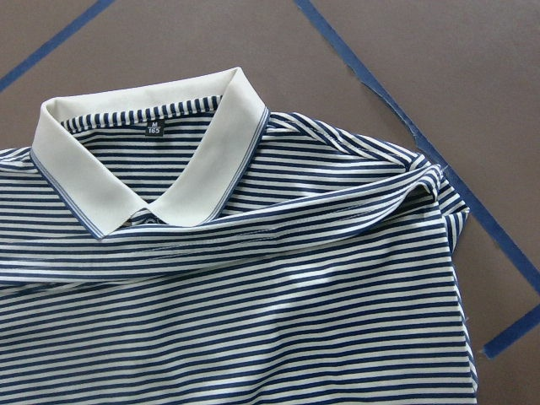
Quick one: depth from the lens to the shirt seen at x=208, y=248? 27.8 cm.
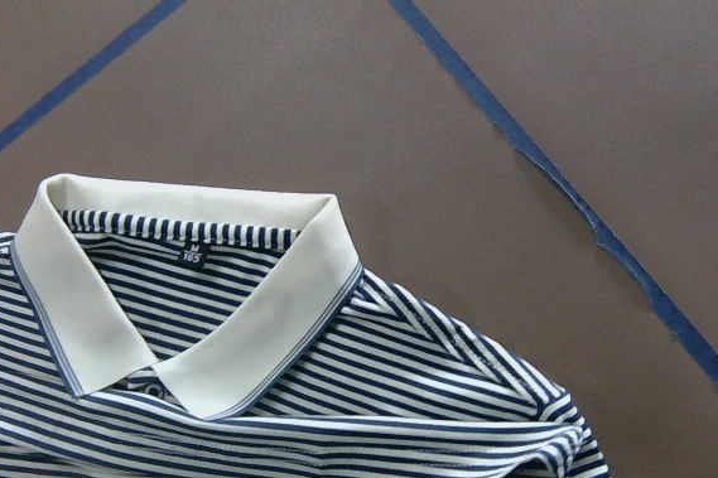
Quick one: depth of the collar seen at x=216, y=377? 28.5 cm.
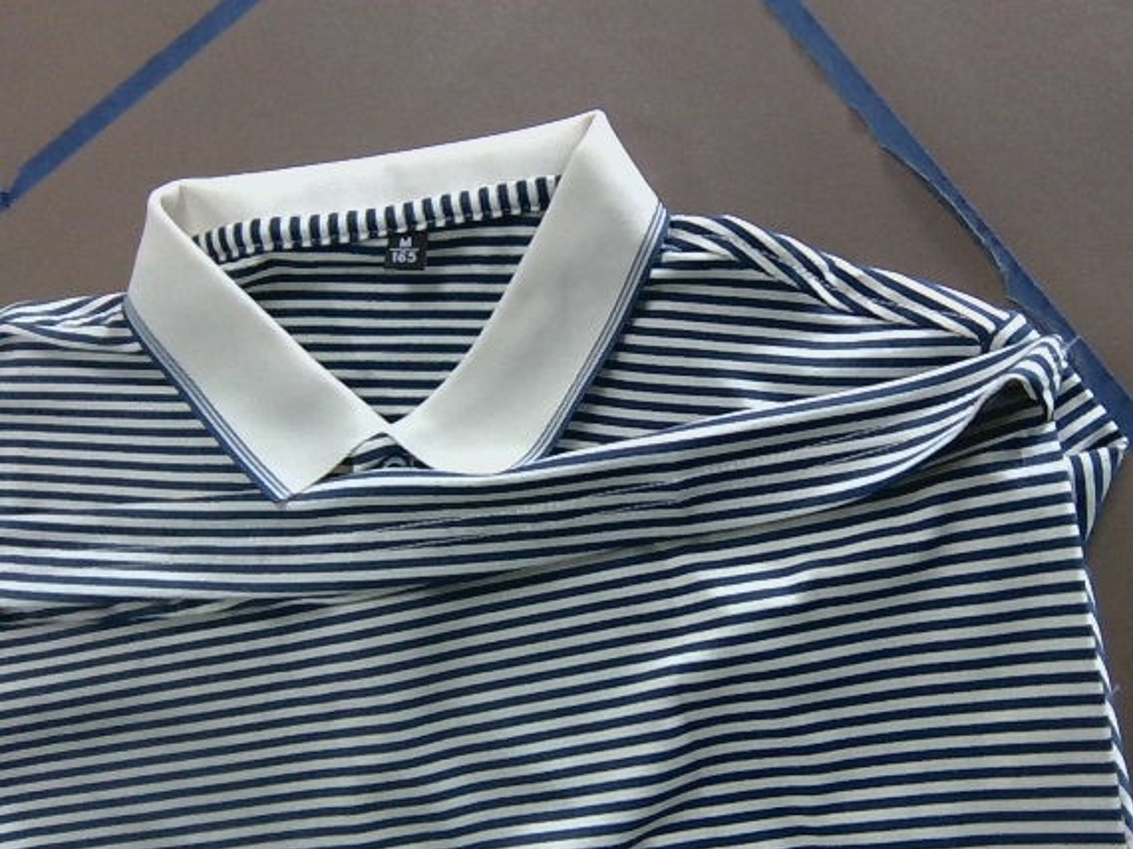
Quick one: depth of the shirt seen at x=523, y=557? 29.0 cm.
